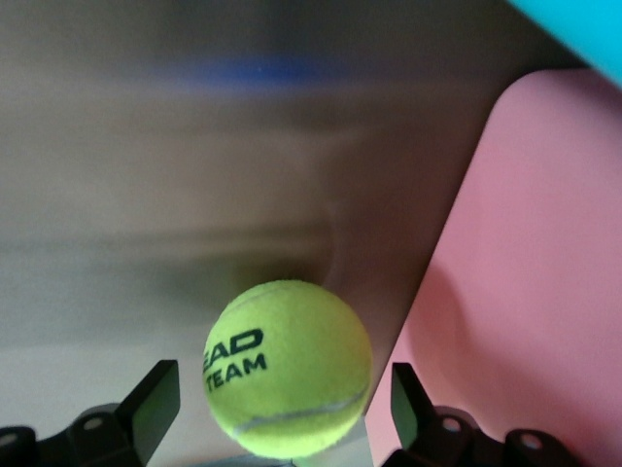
Say the depth of the spot at (427, 355). Answer in a sentence. The estimated depth of the spot at (427, 355) from the camera is 17 cm.
Could you estimate how far the spot at (124, 184) is from the camera? Answer in a sentence. Seen from the camera, the spot at (124, 184) lies at a depth of 11 cm.
Could you estimate how much farther the spot at (462, 217) is from the camera than the spot at (556, 42)? Answer in a sentence. The depth gap between the spot at (556, 42) and the farther spot at (462, 217) is 3 cm.
please estimate depth for the spot at (230, 208)
Answer in a sentence. From the lens, the spot at (230, 208) is about 12 cm away.
Is the camera more than 20 cm away from the spot at (441, 59)? No
Please report the distance between the lens and the spot at (79, 362). Answer in a sentence. The camera is separated from the spot at (79, 362) by 16 cm.
I want to know how far the spot at (556, 42) is from the spot at (441, 59). Answer in a sentence. The distance from the spot at (556, 42) to the spot at (441, 59) is 3 cm.
